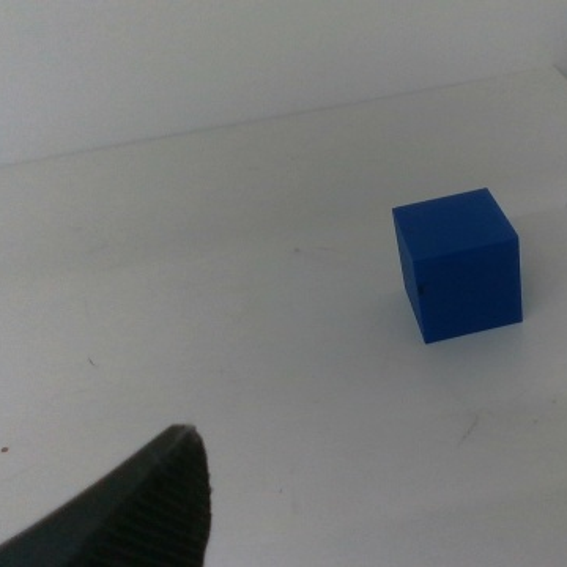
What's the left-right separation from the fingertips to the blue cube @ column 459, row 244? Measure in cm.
It's 2.7 cm right.
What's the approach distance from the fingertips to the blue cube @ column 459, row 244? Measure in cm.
Looks like 21.0 cm.
